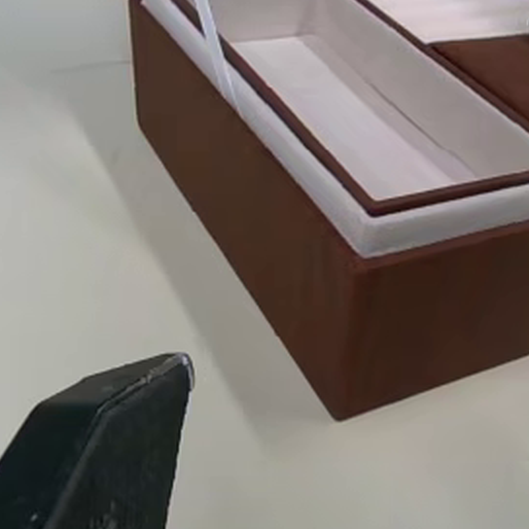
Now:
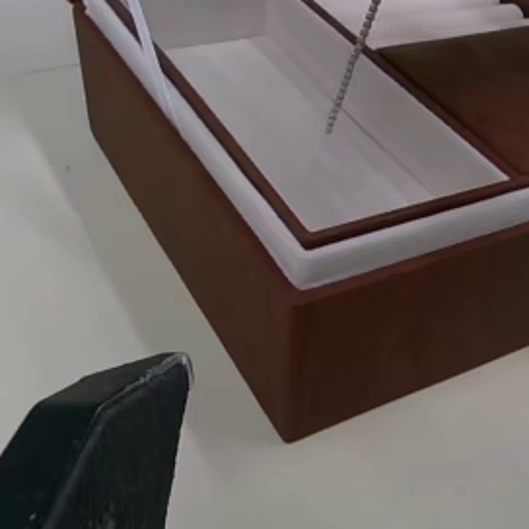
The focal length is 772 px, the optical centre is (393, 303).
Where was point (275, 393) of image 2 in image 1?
[329, 369]
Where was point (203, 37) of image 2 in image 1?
[253, 33]
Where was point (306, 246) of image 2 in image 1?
[371, 213]
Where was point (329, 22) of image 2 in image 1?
[382, 18]
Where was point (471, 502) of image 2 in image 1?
[524, 485]
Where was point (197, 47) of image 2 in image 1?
[247, 43]
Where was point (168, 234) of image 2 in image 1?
[218, 218]
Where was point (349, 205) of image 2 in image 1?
[403, 188]
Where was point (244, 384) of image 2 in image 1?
[293, 364]
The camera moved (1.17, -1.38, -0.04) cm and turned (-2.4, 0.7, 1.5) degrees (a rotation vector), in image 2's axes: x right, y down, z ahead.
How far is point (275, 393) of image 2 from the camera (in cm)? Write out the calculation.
In image 1: (329, 369)
Lens distortion: small
Without the rotation = (329, 369) rotated by (2.4, -0.7, -1.5) degrees = (321, 338)
Disparity in y = 338 - 393 = -55 px
Pixels from centre = 338 - 303 = 35 px
Depth = (focal length · move down - pixels from centre · move ahead) / disparity = (772 · (-1.38) - 35 · (-0.04)) / (-55) = (-1065.36 - (-1.4)) / (-55) = -1063.96 / (-55) = 19.3 cm
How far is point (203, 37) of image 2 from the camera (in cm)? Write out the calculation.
In image 1: (253, 33)
Lens distortion: small
Without the rotation = (253, 33) rotated by (2.4, -0.7, -1.5) degrees = (233, -1)
Disparity in y = -1 - 37 = -38 px
Pixels from centre = -1 - 303 = -304 px
Depth = (focal length · move down - pixels from centre · move ahead) / disparity = (772 · (-1.38) - (-304) · (-0.04)) / (-38) = (-1065.36 - 12.16) / (-38) = -1077.52 / (-38) = 28.4 cm
